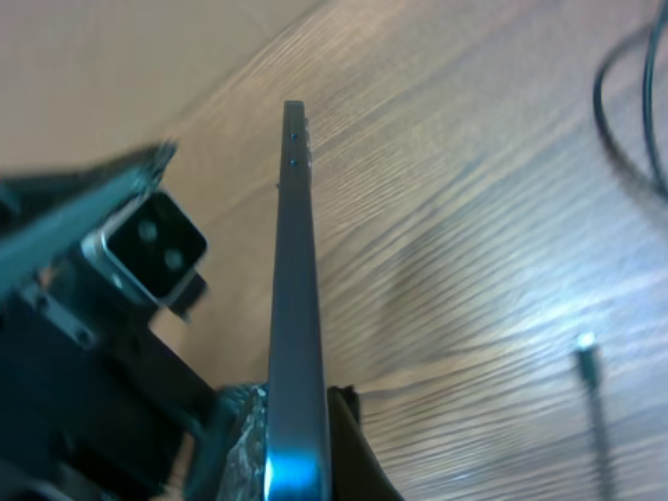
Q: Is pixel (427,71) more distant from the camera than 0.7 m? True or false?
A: false
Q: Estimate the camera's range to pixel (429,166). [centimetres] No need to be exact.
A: Close to 36 cm.
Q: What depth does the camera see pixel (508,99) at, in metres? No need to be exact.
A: Depth: 0.35 m.
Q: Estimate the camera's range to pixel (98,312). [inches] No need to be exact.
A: Depth: 7 in.
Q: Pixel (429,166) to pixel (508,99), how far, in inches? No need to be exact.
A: approx 3 in
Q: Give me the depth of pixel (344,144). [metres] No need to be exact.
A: Its depth is about 0.41 m.
